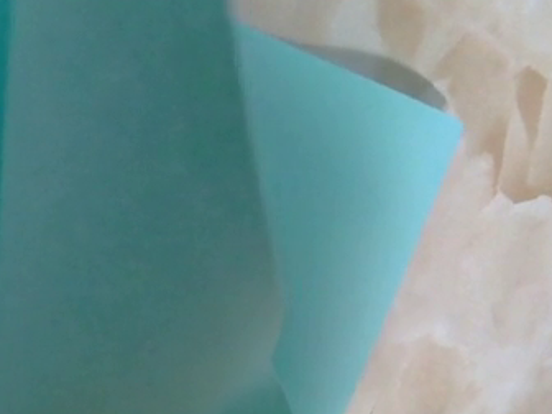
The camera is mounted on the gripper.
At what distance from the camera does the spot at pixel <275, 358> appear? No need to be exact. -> 9 centimeters
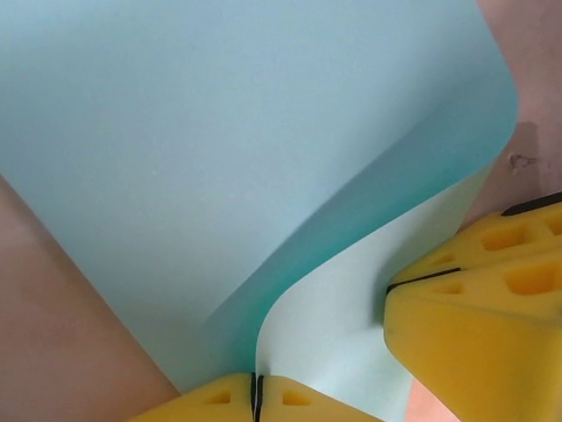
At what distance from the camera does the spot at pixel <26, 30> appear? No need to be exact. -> 6 centimeters
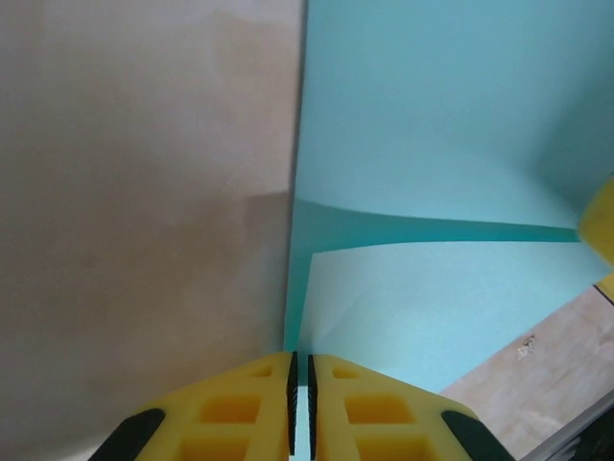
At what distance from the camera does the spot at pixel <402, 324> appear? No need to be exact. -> 12 centimeters
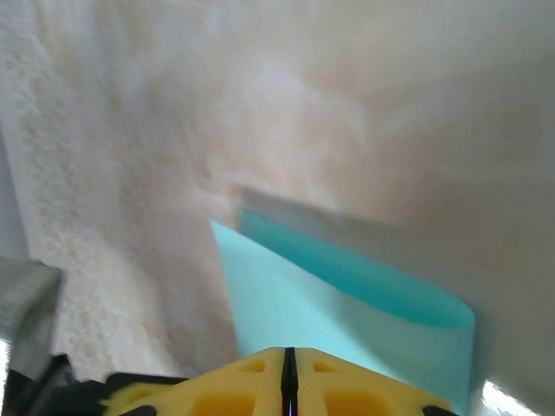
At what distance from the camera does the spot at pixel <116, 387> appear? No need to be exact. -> 16 centimeters
